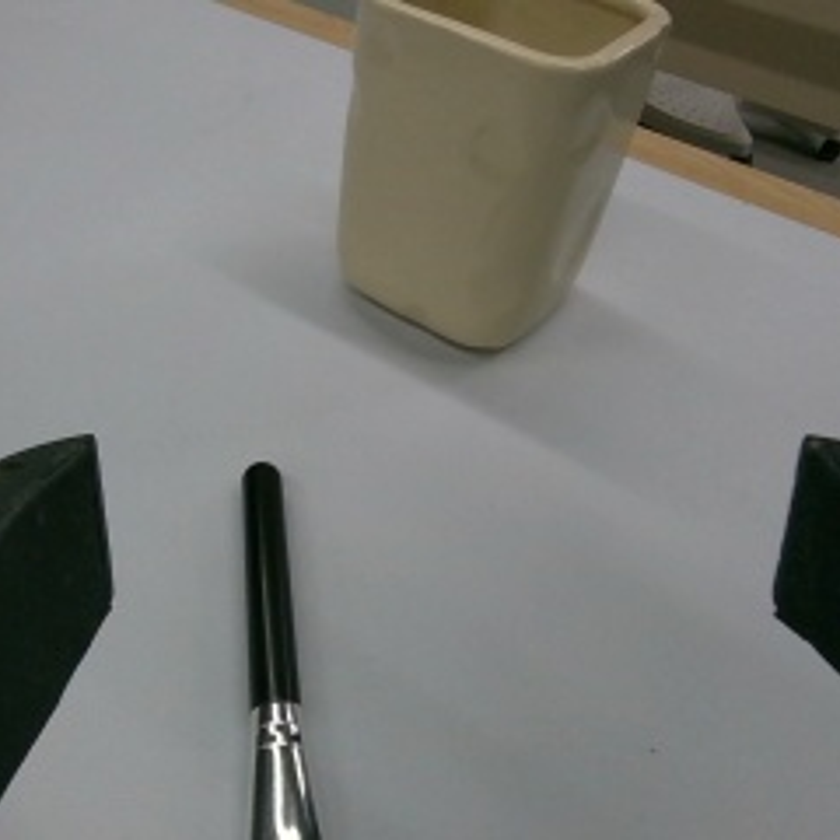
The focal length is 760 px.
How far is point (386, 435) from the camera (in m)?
0.243
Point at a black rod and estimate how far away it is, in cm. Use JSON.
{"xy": [267, 586], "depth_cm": 19.2}
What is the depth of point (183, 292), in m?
0.283
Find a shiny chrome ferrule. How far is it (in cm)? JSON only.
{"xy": [278, 799], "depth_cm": 16.0}
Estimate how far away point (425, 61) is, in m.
0.216
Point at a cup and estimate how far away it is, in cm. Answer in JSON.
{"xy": [502, 82], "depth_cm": 20.6}
